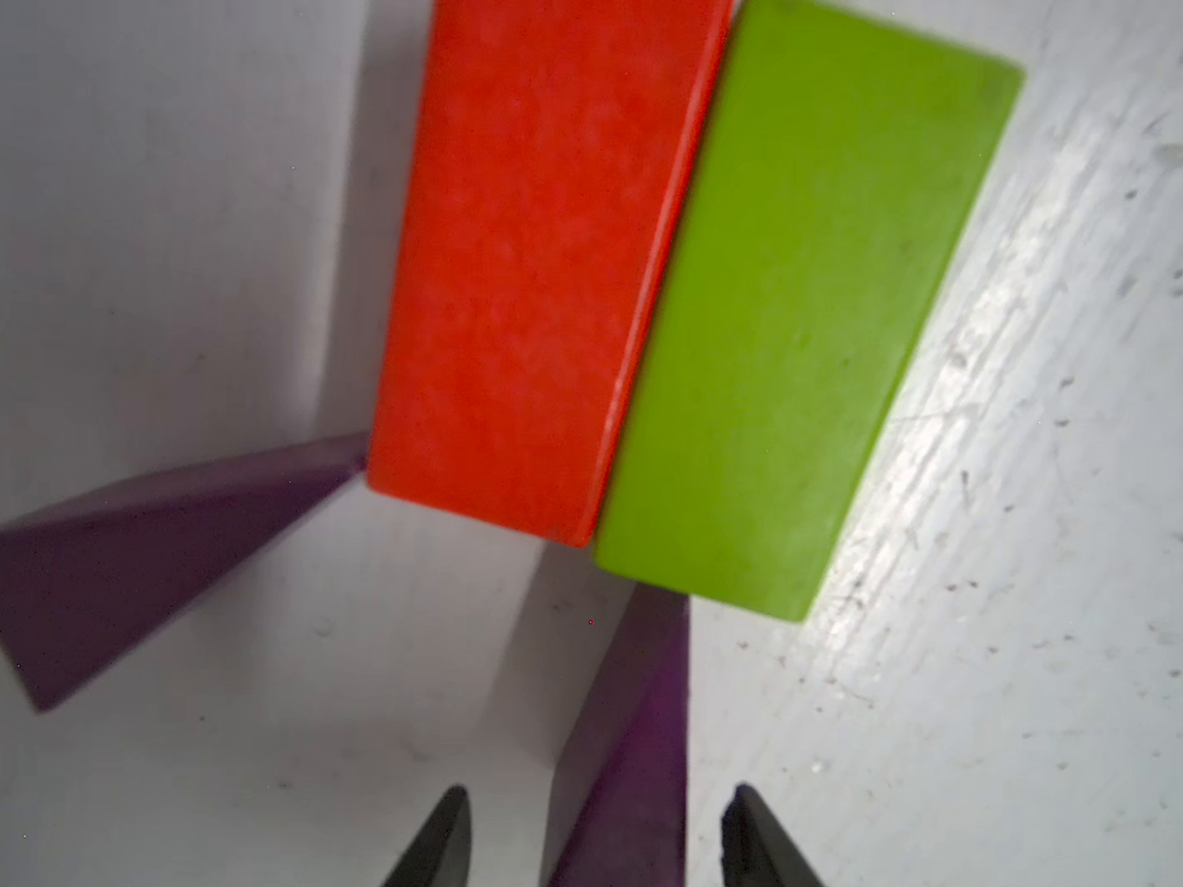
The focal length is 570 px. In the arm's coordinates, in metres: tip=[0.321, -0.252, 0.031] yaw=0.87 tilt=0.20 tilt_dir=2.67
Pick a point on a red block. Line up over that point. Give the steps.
Red block: at (569, 89)
Going straight down, the gripper lands at: (598, 809)
Error right in the image ~ -0.002 m
Error up in the image ~ 0.095 m
Image right, in the arm's axes = (cos(yaw), sin(yaw)) = (cos(0.87), sin(0.87)) = (0.645, 0.764)
Image up, in the arm's axes = (-sin(yaw), cos(yaw)) = (-0.764, 0.645)
Move = error right * image right + error up * image up = -0.002 * (0.645, 0.764) + 0.095 * (-0.764, 0.645) = (-0.074, 0.060) m
New position = tip + move = (0.321, -0.252) + (-0.074, 0.060) = (0.247, -0.192) m
Distance to move = sqrt((-0.074)**2 + 0.060**2) = 0.095 m
Lined up before the move (within 0.02 m)? 0.095 >= 0.02, so no
